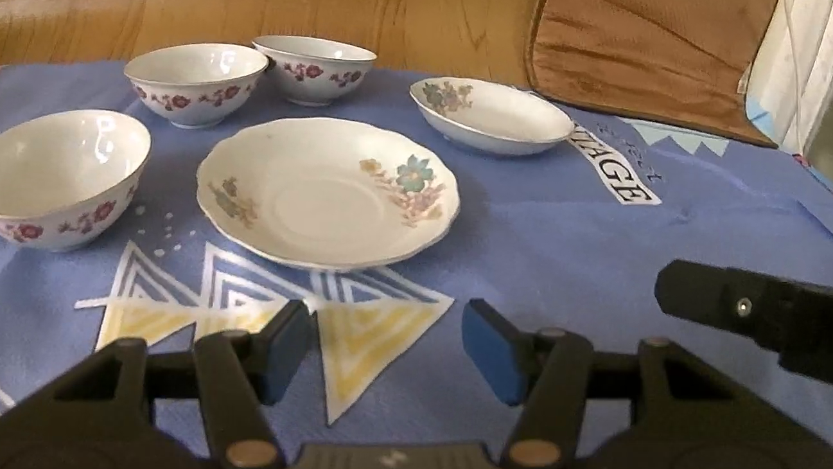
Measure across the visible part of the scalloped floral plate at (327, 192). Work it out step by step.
Physical span ≈ 11.5 cm
Edges: (196, 183), (459, 205)
Apparent span = sqrt((459 - 196)^2 + (205 - 183)^2) = 264 px
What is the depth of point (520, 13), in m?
0.480
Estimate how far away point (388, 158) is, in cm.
25.2
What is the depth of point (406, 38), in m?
0.465
